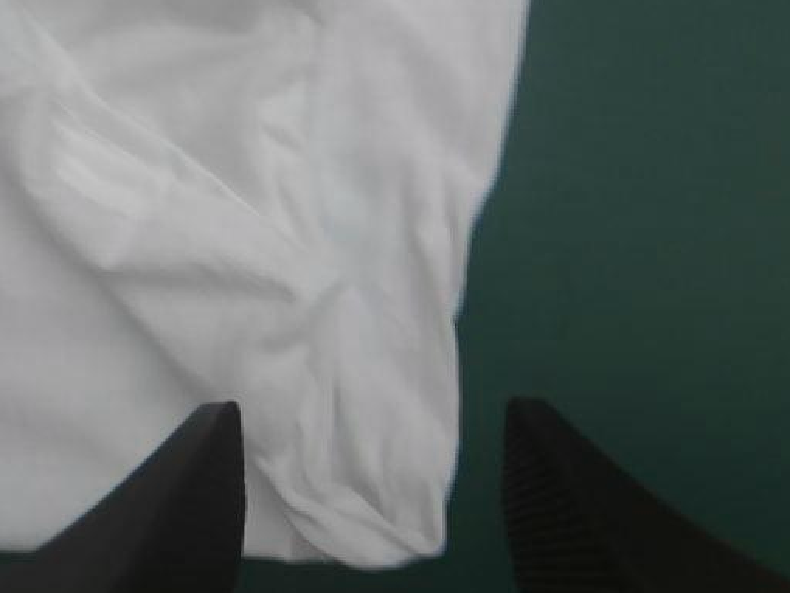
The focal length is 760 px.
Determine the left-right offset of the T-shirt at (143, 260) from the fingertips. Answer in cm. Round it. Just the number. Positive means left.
7
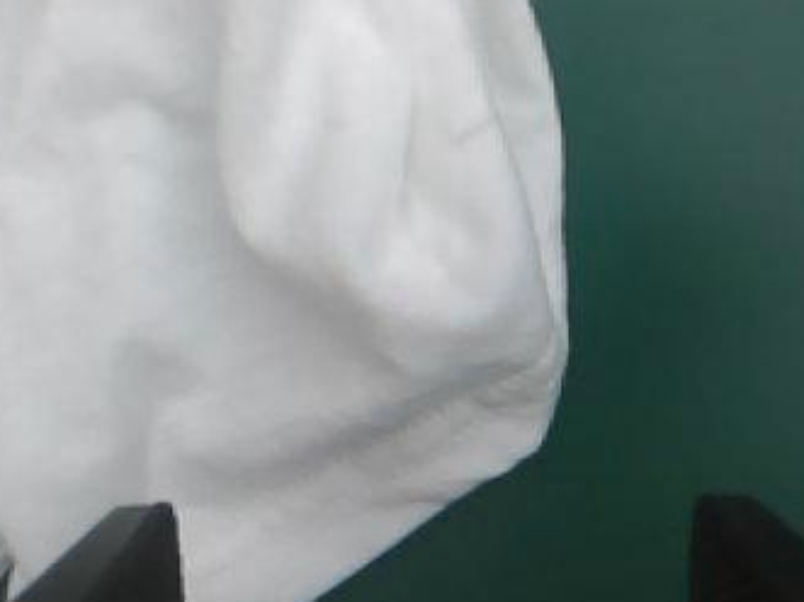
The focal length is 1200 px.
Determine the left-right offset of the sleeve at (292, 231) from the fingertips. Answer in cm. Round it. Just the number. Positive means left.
2
